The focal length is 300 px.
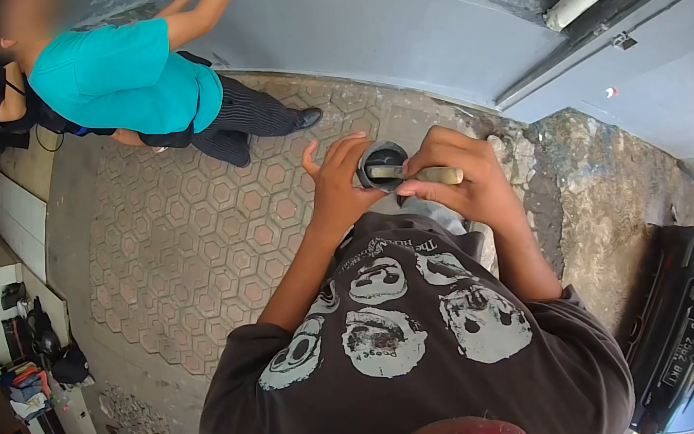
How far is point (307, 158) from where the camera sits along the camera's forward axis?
42.8cm

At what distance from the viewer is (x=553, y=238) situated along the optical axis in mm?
1501

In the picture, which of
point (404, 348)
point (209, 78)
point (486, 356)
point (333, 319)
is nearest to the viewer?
point (486, 356)

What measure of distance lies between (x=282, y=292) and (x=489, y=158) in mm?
354

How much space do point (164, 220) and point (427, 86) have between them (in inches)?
65.38

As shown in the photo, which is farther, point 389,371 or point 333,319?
point 333,319

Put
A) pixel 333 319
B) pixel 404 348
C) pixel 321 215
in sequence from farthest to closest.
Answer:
1. pixel 321 215
2. pixel 333 319
3. pixel 404 348

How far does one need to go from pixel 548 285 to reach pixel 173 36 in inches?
30.69

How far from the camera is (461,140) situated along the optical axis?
0.26m

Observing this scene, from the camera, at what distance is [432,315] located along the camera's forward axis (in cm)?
28.9

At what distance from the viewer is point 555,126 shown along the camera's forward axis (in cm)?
141.8

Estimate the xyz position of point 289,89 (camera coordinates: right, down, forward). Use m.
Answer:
(-0.317, -0.680, 1.484)

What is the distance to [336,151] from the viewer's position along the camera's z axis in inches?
15.97

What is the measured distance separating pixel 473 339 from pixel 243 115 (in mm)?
916

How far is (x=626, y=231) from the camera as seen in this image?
1.45 metres

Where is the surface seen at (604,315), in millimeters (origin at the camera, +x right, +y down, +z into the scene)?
(1893, 773, 1512)

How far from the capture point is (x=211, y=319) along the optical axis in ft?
5.17

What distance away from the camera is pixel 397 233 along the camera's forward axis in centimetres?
50.0

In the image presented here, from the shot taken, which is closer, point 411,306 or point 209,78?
point 411,306

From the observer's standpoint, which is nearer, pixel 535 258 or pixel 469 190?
pixel 469 190

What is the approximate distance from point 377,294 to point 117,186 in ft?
6.36

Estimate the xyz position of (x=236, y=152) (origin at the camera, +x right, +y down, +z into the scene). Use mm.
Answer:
(-553, -315, 1393)

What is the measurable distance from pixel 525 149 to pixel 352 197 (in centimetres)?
150.4
